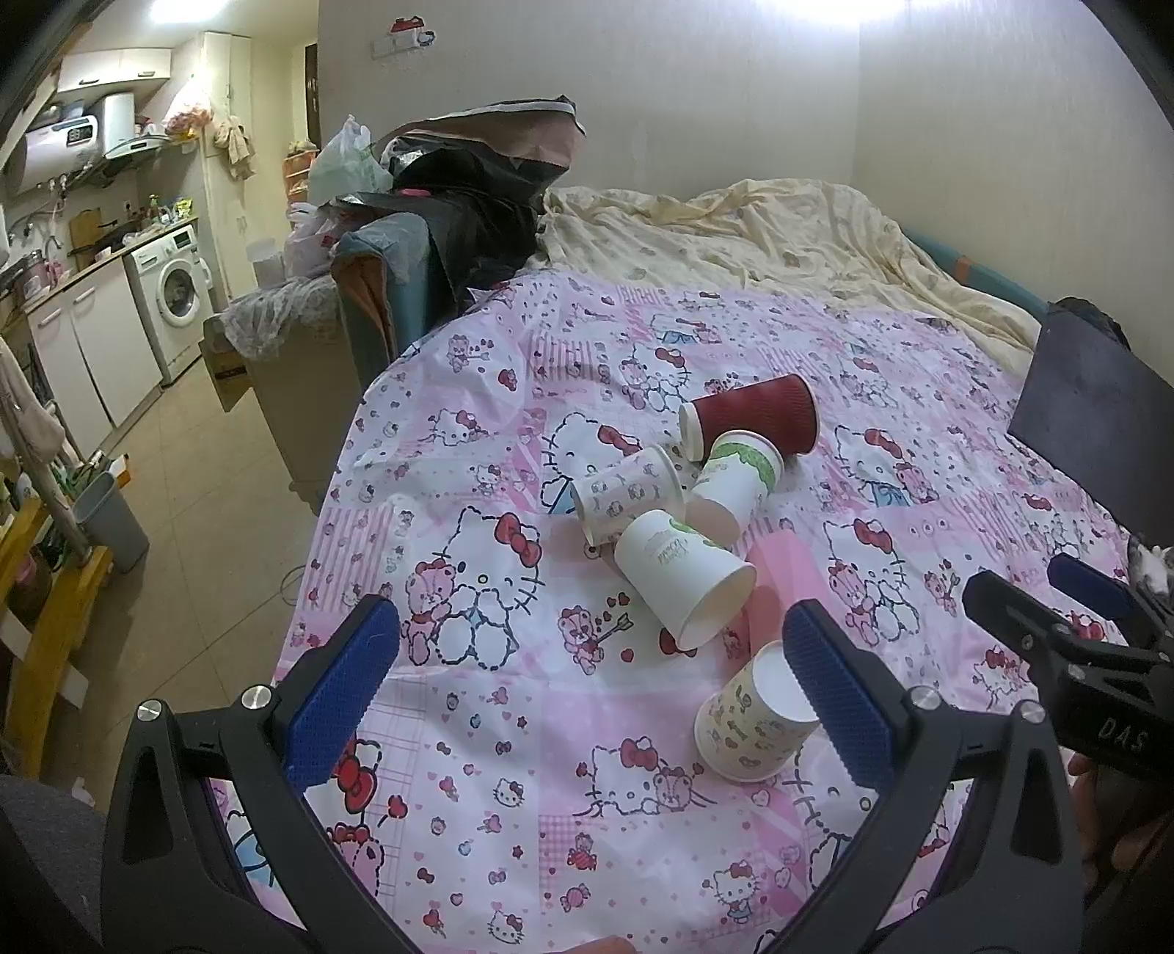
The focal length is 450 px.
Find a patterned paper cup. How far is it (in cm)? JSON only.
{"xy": [695, 584], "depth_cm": 25.6}
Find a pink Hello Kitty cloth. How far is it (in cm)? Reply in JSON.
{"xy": [523, 793], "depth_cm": 20.2}
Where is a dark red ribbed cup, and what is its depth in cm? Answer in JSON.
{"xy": [776, 409], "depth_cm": 40.2}
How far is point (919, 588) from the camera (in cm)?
32.0
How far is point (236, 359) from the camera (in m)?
0.70
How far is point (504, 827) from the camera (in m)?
0.18
